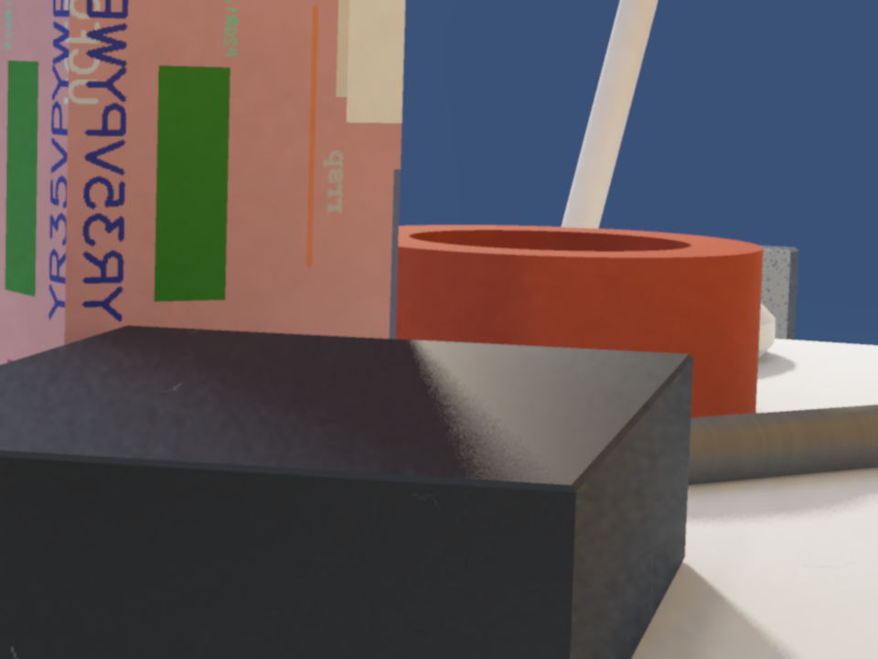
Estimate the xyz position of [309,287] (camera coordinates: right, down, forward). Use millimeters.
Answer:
(-27, -9, 545)

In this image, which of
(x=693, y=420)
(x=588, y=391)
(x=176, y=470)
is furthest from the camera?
(x=693, y=420)

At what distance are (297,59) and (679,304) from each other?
0.152 meters

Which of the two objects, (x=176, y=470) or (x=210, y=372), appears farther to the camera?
(x=210, y=372)

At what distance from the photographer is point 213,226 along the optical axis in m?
0.532

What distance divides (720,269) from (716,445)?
8.0 centimetres

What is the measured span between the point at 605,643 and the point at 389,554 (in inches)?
1.97

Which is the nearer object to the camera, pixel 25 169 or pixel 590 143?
pixel 25 169

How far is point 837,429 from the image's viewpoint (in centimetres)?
61.4

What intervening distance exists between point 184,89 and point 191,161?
0.58 inches

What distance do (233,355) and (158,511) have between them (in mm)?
125

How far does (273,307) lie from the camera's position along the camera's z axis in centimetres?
54.1

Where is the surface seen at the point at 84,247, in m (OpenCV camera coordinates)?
(-0.071, -0.016, 0.517)

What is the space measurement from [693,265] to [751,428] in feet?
0.217

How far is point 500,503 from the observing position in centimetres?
34.3

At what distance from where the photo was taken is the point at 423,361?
47.5 cm

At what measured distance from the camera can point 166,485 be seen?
13.83 inches

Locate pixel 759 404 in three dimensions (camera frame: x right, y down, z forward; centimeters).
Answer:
(9.2, 2.1, 74.4)

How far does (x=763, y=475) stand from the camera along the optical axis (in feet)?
1.984

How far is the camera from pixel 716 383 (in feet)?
2.175

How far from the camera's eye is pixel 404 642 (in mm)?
347

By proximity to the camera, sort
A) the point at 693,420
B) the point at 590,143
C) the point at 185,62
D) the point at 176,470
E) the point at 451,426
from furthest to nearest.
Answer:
the point at 590,143 → the point at 693,420 → the point at 185,62 → the point at 451,426 → the point at 176,470

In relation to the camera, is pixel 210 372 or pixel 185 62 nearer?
pixel 210 372
